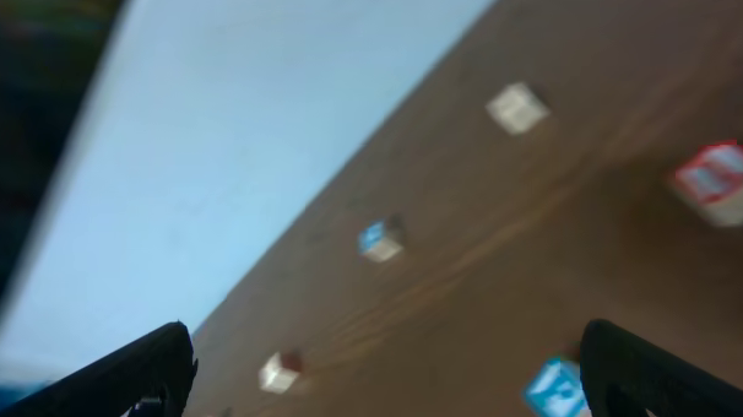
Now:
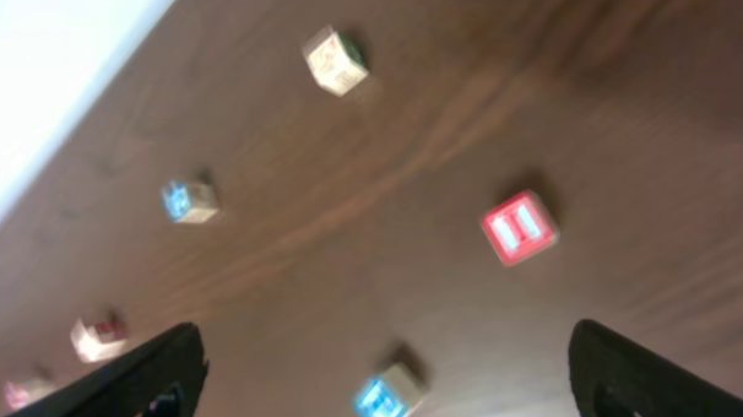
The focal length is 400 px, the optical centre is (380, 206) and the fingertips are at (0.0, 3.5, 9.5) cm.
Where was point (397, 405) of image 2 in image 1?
[579, 387]
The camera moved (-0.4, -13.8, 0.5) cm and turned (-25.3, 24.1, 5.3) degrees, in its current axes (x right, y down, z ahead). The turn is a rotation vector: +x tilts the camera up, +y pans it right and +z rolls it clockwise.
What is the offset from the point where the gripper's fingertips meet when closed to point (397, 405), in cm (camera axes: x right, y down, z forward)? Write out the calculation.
Match in image 1: (579, 387)
Lens distortion: small
With the camera's turn undone = (579, 387) rotated by (25.3, -24.1, -5.3) degrees = (392, 181)
Shift in y = 181 - 405 = -224 px
Pixels from centre = 181 - 206 = -25 px
Depth = (focal length * move down - pixels from centre * move ahead) / shift = (400 * (-13.8) - (-25) * 0.5) / (-224) = (-5520 - (-12.5)) / (-224) = -5507.5 / (-224) = 24.6 cm
Right of the camera = (x - centre x) * depth / focal length = (397 - 380) * 24.6 / 400 = 1.0 cm
Down from the camera = (y - centre y) * depth / focal length = (405 - 206) * 24.6 / 400 = 12.2 cm
From the fingertips = (right, down, depth) - fingertips = (1.0, 12.2, 24.6) - (0.0, 3.5, 9.5) = (1.0, 8.7, 15.1) cm
Is that point where the fingertips would close? no
